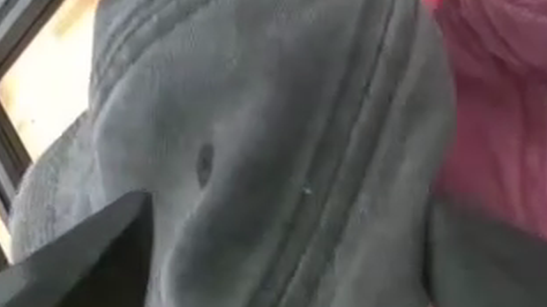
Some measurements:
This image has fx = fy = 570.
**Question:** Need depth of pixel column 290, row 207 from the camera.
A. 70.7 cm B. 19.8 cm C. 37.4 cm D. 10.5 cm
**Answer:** D

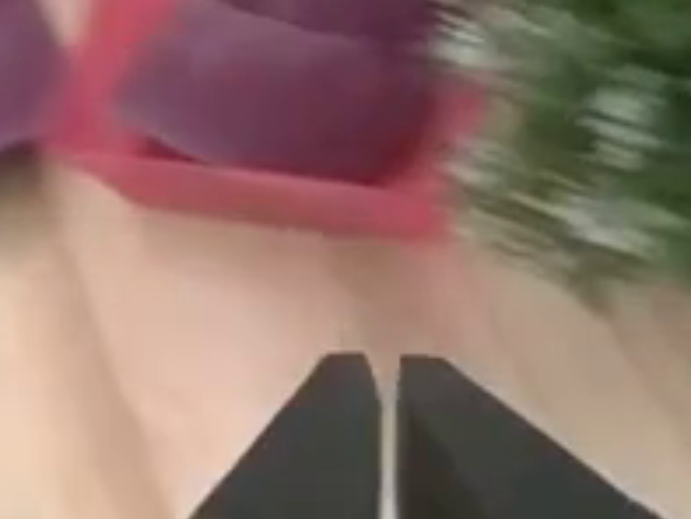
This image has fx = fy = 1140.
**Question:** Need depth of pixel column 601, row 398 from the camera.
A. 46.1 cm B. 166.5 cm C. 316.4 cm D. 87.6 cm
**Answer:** A

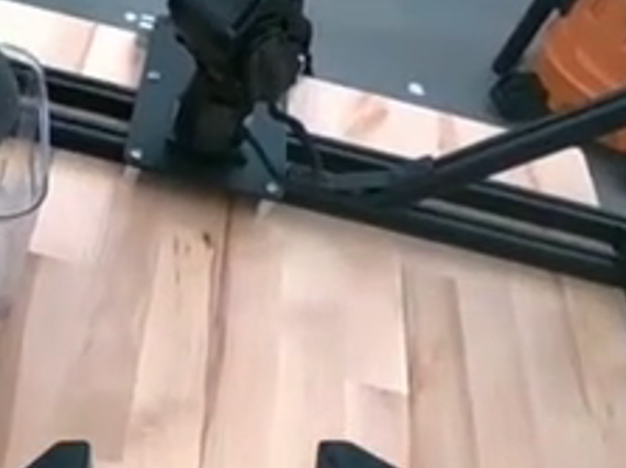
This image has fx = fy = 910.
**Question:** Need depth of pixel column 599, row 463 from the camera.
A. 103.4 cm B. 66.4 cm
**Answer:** B

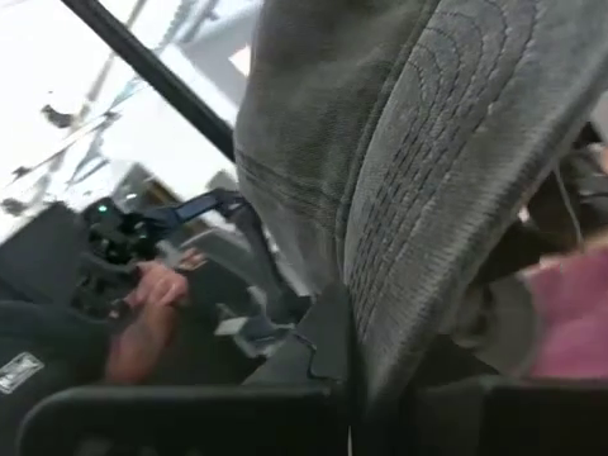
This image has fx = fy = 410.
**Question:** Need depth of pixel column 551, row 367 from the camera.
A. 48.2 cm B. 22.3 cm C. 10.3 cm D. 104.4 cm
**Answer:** A

